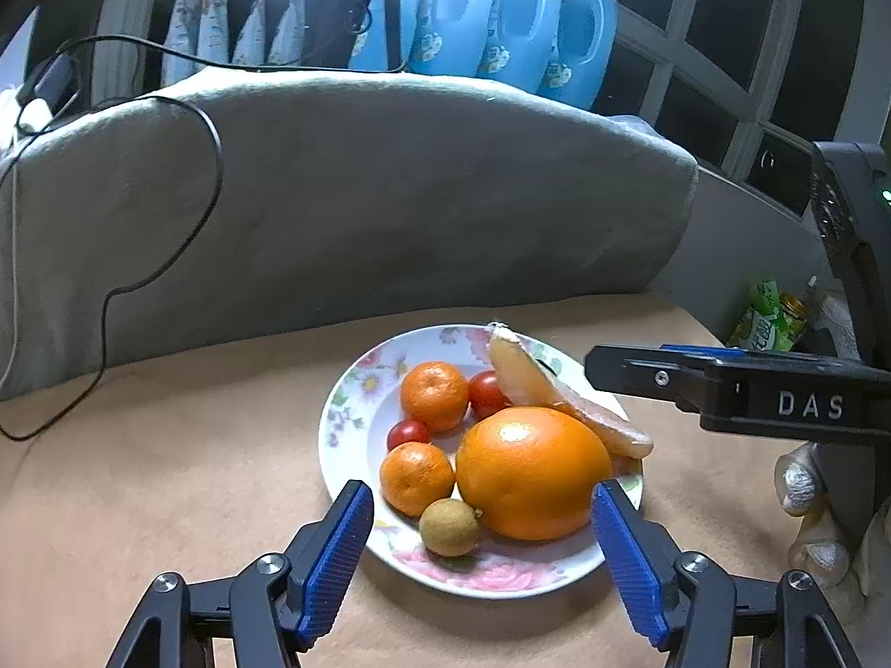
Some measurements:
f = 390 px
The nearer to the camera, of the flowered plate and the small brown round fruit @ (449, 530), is the small brown round fruit.
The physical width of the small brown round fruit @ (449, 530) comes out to 25 mm.
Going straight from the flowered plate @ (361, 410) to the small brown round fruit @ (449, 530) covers 94 mm.
